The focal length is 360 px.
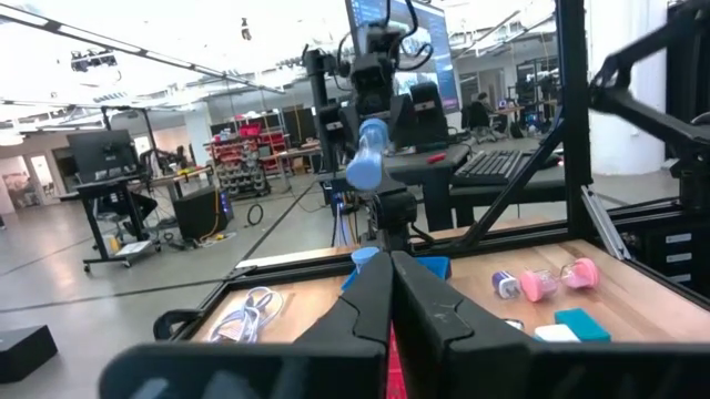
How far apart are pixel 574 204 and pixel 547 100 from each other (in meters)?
4.961

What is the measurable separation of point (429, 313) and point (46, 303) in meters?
4.200

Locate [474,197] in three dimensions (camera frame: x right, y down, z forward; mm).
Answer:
(315, -14, 975)

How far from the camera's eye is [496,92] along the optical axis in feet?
16.171

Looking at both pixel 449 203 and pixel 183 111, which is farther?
pixel 183 111

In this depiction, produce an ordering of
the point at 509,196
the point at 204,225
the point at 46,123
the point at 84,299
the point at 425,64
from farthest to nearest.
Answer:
the point at 46,123 → the point at 204,225 → the point at 84,299 → the point at 425,64 → the point at 509,196

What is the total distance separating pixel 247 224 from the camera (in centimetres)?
457.4

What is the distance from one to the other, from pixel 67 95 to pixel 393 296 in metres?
6.145

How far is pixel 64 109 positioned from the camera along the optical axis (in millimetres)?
4727

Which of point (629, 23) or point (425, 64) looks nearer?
point (425, 64)

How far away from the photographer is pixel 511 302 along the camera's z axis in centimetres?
52.5

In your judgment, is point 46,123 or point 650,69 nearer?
point 650,69

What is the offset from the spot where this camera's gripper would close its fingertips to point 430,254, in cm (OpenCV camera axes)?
(13.4, 8.3, 60.6)

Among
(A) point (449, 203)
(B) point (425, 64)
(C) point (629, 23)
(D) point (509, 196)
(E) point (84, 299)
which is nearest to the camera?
(D) point (509, 196)

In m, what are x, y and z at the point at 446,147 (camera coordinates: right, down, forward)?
(0.312, -0.194, 1.270)

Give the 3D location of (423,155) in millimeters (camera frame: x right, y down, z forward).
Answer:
(212, -155, 1178)

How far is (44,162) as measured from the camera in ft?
16.292

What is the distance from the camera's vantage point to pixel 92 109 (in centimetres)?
479.2

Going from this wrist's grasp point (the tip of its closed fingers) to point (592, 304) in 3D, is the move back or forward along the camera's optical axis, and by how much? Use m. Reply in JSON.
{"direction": "forward", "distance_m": 0.376}

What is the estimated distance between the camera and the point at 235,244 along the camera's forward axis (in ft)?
12.721

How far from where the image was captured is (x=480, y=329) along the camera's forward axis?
0.200 ft

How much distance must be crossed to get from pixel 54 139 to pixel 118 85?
1.195m

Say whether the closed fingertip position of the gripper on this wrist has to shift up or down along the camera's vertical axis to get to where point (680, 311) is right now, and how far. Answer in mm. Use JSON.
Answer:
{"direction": "down", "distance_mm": 116}

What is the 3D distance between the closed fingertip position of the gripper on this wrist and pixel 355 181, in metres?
0.331

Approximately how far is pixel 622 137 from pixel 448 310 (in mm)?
4495

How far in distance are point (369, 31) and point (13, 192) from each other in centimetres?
647.9

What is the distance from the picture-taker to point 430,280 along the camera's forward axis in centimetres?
8.2
